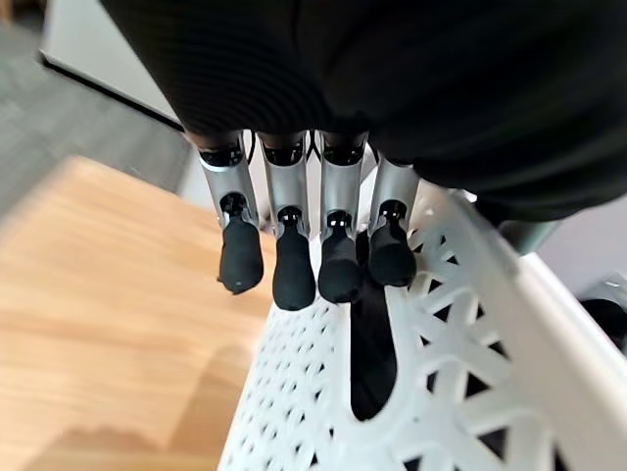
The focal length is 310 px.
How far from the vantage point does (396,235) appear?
10.8 cm

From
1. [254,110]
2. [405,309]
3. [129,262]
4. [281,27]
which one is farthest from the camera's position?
[129,262]

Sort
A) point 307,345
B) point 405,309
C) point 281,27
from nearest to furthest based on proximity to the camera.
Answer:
1. point 281,27
2. point 405,309
3. point 307,345

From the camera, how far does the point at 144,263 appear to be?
332 millimetres

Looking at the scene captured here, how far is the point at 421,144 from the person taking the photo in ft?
0.216

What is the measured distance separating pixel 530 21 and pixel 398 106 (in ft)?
0.075

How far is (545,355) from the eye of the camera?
0.207ft

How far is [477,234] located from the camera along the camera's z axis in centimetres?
9.3

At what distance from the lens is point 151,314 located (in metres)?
0.297

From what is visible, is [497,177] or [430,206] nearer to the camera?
[497,177]

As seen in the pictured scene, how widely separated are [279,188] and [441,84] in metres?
0.081

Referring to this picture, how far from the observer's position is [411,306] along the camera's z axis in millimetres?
102

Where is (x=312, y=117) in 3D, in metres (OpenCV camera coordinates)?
(-0.002, -0.035, 0.078)

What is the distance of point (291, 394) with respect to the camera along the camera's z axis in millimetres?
148

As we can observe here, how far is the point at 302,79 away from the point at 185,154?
1401 mm

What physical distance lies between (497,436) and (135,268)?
13.66 inches

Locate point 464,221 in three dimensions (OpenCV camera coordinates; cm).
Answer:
(4.7, -1.0, 10.0)

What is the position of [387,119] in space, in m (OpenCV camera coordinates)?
(0.014, -0.028, 0.064)

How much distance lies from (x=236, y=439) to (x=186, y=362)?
13.2cm

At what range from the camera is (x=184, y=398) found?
26.3 centimetres

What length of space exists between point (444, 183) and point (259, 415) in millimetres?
153

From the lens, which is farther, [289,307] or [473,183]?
[289,307]

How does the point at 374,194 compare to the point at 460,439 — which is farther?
the point at 374,194
